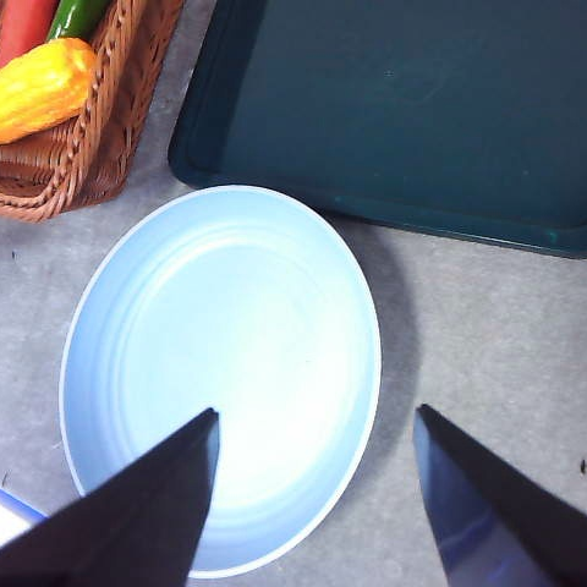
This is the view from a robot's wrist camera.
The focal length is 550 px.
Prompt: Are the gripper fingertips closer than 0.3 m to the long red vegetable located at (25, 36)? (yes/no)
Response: no

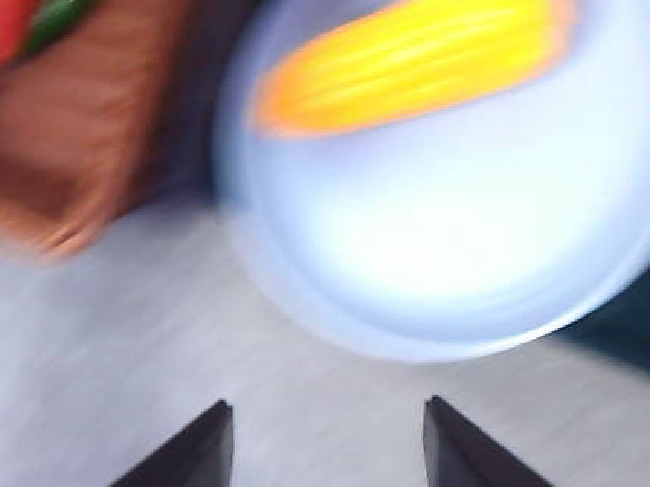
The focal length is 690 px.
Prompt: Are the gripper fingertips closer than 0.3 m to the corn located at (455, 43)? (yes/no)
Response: yes

